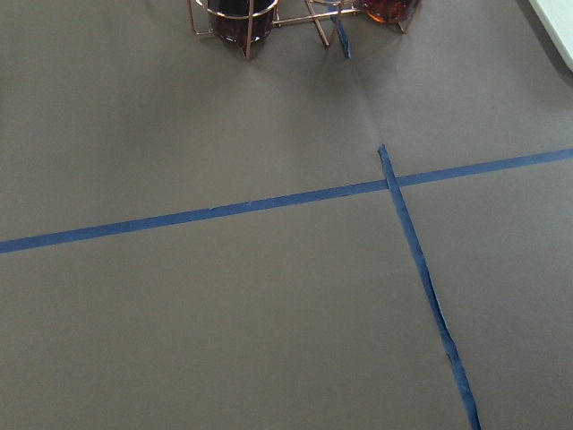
1. Of the two, the point at <416, 394> and the point at <502, 163>, which is closest to the camera?
point at <416, 394>
2. Straight-line distance, the point at <502, 163> to the point at <72, 288>? (Unit: cm)
40.9
3. What's the distance from my viewpoint to the point at <206, 315>? (Unit: cm)
33.1
4. What's the depth to the point at <118, 26>? (Unit: cm)
43.3
